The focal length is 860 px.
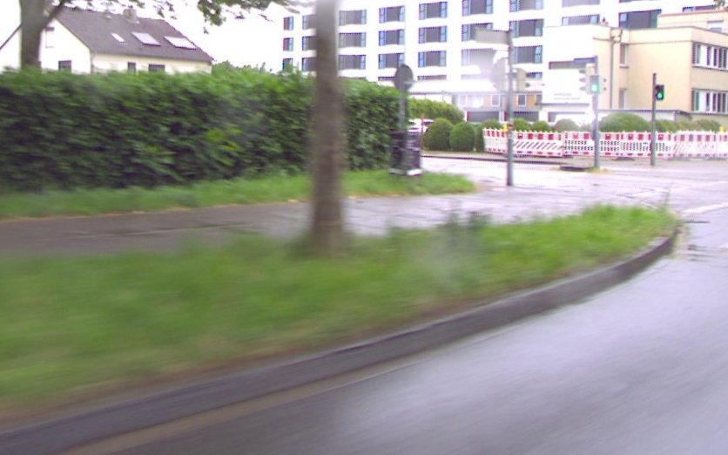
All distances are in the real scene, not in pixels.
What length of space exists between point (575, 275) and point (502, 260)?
26.2 inches

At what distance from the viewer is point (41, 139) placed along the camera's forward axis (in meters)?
15.3

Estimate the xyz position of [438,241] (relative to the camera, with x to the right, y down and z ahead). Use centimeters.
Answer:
(73, 12, 949)

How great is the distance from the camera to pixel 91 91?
1600cm

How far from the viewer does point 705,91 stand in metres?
58.3

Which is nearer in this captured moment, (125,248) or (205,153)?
(125,248)

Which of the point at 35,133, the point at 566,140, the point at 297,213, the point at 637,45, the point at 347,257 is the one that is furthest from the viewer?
the point at 637,45

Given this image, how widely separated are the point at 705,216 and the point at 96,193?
35.0 ft

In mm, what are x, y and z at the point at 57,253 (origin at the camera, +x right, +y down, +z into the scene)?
(-3227, 294, 8812)

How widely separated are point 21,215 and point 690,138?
31648mm

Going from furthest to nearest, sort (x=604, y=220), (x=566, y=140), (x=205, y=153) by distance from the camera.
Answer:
(x=566, y=140) → (x=205, y=153) → (x=604, y=220)

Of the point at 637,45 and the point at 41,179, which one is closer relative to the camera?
the point at 41,179

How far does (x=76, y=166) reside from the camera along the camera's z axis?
1588 centimetres

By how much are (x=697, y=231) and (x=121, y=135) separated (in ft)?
33.2

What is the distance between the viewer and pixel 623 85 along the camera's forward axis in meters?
57.9

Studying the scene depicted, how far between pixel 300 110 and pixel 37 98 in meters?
6.82

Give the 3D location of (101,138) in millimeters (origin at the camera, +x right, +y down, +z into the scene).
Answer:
(-5100, -1633, 16276)

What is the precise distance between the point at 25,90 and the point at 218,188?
3961mm

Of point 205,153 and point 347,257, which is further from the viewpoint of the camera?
point 205,153

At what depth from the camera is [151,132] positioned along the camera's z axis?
1698cm

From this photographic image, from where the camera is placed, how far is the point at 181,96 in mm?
17468

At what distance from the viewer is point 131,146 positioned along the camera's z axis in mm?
16819

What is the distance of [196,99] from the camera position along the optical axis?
700 inches
